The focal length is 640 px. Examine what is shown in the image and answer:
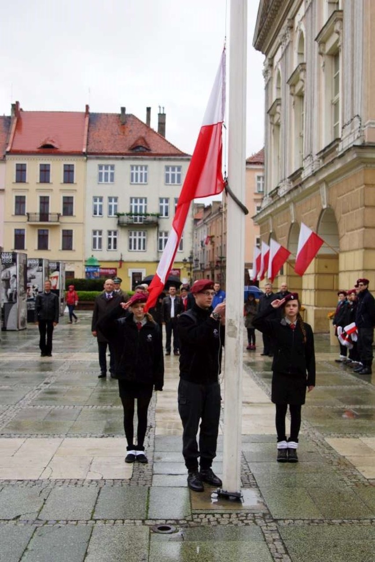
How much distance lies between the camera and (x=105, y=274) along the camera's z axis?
199 feet

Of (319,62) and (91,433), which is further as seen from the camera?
(319,62)

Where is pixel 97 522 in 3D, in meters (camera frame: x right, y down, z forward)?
(-0.70, 1.88, 5.01)

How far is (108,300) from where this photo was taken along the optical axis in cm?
1231

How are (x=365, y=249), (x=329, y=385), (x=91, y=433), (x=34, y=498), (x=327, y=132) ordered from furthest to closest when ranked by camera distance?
(x=327, y=132), (x=365, y=249), (x=329, y=385), (x=91, y=433), (x=34, y=498)

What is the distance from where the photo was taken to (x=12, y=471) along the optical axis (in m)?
6.34

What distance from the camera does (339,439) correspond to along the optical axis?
25.7 ft

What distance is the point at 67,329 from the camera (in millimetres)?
27109

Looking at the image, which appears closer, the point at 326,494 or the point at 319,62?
the point at 326,494

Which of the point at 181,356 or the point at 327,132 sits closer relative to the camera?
the point at 181,356

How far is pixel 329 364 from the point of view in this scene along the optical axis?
50.5 feet

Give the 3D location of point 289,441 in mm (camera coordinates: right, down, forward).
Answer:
(1095, 1717, 6895)

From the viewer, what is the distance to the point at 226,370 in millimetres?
5543

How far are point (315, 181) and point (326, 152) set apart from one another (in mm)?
1150

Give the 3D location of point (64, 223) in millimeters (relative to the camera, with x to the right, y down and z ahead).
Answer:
(-11686, -5478, 60969)

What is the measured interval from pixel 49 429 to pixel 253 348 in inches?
437

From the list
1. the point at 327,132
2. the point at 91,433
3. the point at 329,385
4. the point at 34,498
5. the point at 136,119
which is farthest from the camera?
the point at 136,119

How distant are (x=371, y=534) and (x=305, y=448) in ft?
8.49

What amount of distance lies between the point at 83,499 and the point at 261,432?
3.26 m

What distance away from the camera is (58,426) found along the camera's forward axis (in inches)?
329

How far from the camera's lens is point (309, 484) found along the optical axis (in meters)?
6.03

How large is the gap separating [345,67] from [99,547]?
19.3 meters

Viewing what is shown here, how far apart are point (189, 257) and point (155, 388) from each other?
173ft
